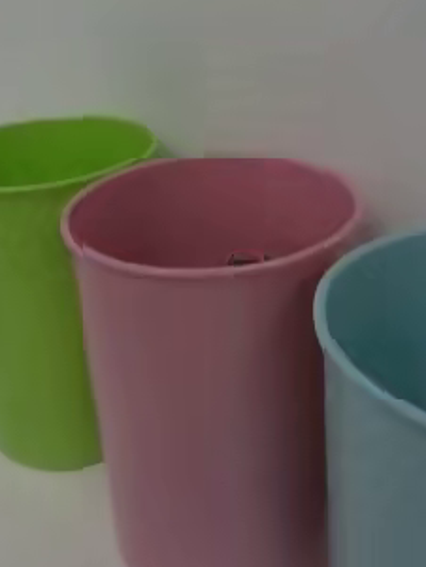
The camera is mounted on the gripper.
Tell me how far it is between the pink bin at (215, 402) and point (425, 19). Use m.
0.228
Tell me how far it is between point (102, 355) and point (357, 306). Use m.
0.136
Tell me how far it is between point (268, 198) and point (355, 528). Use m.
0.221
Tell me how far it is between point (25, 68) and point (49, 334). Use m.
0.281
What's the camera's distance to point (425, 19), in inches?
15.2
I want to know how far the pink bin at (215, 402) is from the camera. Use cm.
37.5
